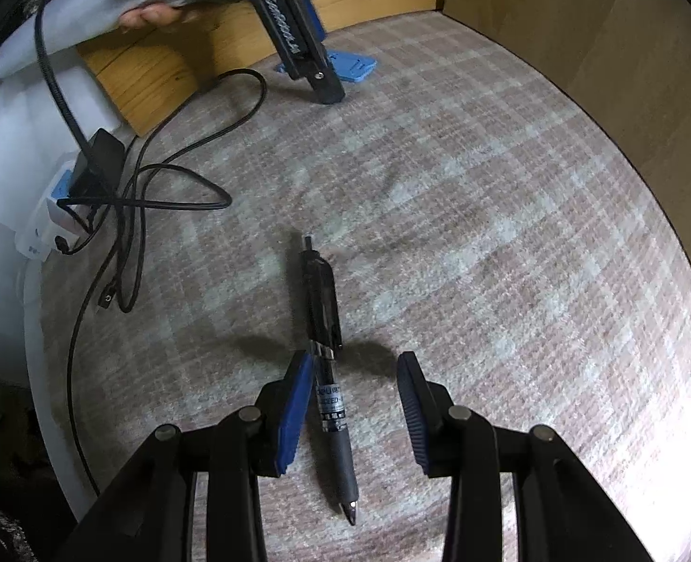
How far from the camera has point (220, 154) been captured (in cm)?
20.3

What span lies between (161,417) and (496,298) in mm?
219

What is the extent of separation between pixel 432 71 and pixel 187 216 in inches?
9.58

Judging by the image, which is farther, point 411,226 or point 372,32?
point 372,32

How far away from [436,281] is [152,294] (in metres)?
0.188

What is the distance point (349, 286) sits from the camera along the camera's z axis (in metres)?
0.157

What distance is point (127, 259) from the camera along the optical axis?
181 mm

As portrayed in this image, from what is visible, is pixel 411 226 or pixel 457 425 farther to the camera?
pixel 411 226

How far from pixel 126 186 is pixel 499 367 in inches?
12.30

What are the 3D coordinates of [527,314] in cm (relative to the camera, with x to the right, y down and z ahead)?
(10.1, 1.9, 13.9)

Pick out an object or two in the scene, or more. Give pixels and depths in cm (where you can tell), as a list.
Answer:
- black pen (326, 346): 13.5 cm
- white power strip (45, 222)
- checked cloth (495, 251): 15.2 cm
- wooden board (165, 67)

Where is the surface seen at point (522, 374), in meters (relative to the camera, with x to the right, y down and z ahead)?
(0.095, 0.051, 0.130)

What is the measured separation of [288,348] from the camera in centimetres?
15.1

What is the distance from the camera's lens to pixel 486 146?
177 mm

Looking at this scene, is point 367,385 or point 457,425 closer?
point 457,425

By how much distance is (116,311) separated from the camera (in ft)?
0.567

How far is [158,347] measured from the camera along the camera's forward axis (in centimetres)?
16.1

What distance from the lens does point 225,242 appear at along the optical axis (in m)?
0.178
